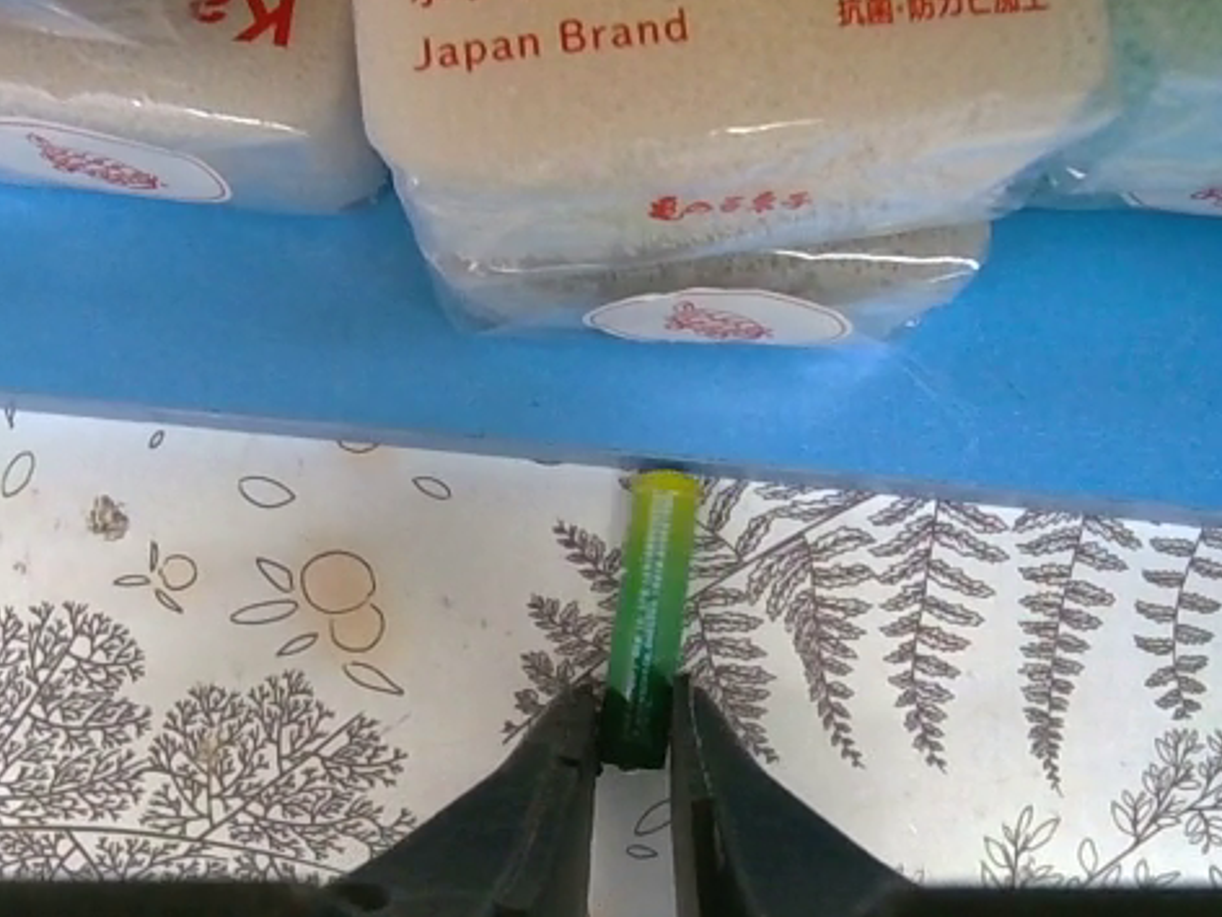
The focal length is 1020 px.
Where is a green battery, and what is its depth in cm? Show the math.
Position in the image: (645, 656)
Edge pixels: (629, 769), (670, 473)
Apparent size = √((670 − 629)² + (769 − 473)²) = 299 px
Physical size ≈ 4.4 cm
Distance from the camera = focal length × physical size ÷ apparent size = 1020 × 4.4 ÷ 299 = 15.0 cm
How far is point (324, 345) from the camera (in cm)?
14.5
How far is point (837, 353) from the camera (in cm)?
14.4
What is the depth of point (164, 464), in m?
0.16
